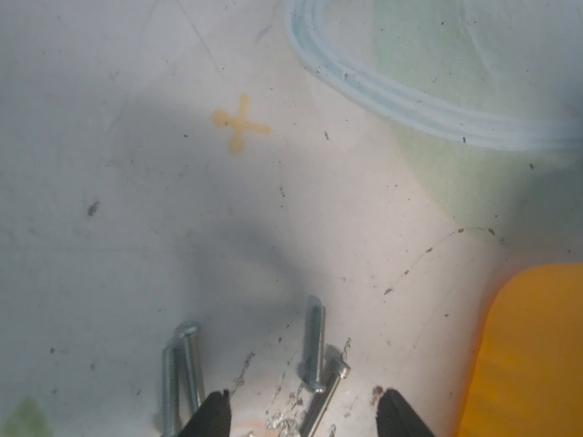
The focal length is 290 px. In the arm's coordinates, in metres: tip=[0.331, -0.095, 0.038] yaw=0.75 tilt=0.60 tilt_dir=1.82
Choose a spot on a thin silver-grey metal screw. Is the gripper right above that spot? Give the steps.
Thin silver-grey metal screw: pixel (319, 407)
Spot straight below the gripper: (282, 362)
Offset right in the picture ≈ 0.016 m
Offset up in the picture ≈ -0.019 m
Picture right, in the arm's axes = (cos(yaw), sin(yaw)) = (cos(0.75), sin(0.75)) = (0.732, 0.682)
Picture up, in the arm's axes = (-sin(yaw), cos(yaw)) = (-0.682, 0.732)
Move = offset right × picture right + offset up × picture up = 0.016 × (0.732, 0.682) + (-0.019) × (-0.682, 0.732) = (0.025, -0.003) m
New position = tip + move = (0.331, -0.095) + (0.025, -0.003) = (0.356, -0.098) m
Distance to move = √(0.025² + (-0.003)²) = 0.025 m
Lined up (within 0.02 m)? 0.025 ≥ 0.02, so no
